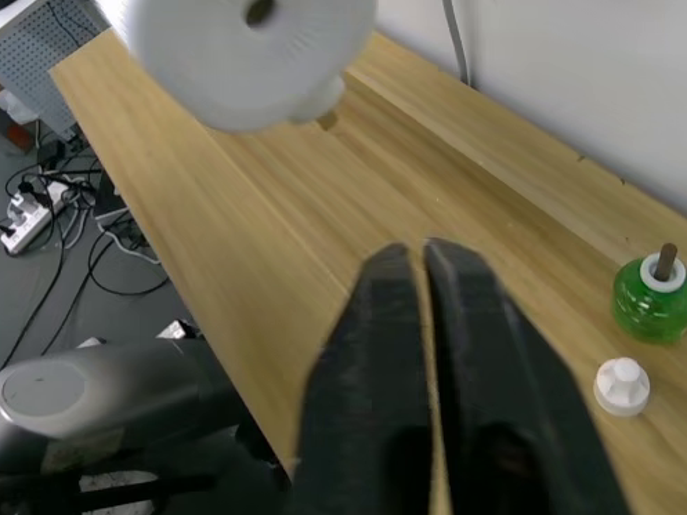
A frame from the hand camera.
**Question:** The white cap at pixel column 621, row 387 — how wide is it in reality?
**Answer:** 1.0 inches

